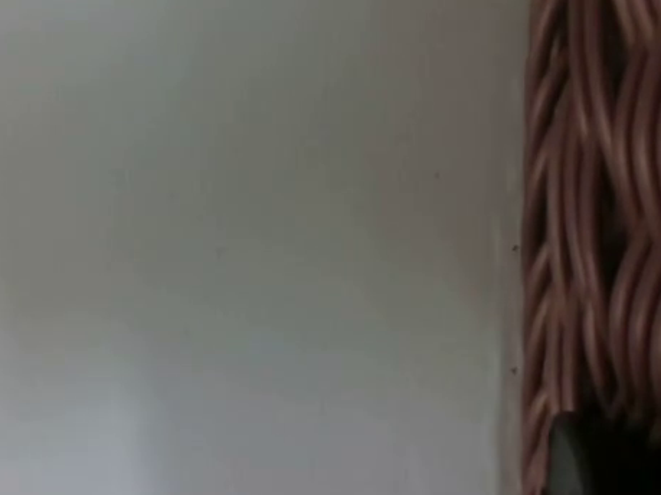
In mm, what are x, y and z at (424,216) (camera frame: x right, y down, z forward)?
(16, -5, 148)

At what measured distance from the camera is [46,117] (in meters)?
0.119

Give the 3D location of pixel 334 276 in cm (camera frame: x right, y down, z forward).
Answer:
(0.1, 0.5, 14.3)

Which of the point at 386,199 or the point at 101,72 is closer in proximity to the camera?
the point at 101,72

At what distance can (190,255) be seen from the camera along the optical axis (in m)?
0.132

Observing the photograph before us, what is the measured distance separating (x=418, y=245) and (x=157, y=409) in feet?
0.164

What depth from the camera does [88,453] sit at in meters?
0.132

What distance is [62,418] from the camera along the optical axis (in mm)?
129

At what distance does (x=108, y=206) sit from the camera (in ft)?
0.411

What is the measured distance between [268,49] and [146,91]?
0.064 ft

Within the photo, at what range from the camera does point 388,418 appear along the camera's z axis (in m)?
0.153

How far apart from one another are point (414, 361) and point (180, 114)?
0.059 m

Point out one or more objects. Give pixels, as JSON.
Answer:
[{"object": "wicker wall", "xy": [641, 159]}]

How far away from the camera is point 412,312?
0.151 metres

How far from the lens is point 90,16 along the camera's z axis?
11.9cm

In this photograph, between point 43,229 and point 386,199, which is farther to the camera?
point 386,199

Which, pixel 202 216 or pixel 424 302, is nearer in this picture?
pixel 202 216
